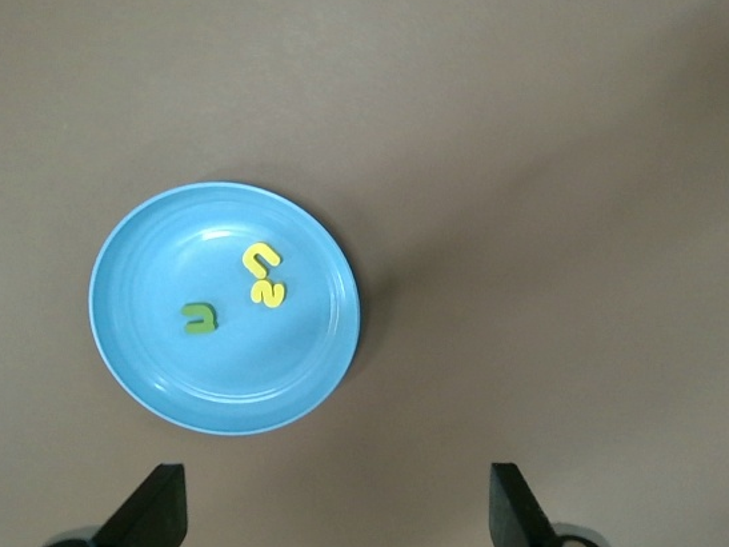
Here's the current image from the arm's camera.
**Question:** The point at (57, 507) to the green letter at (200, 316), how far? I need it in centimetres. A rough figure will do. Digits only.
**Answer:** 22

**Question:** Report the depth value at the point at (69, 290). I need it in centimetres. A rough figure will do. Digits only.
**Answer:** 40

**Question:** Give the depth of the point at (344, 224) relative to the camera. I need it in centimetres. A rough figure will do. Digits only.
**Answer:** 39

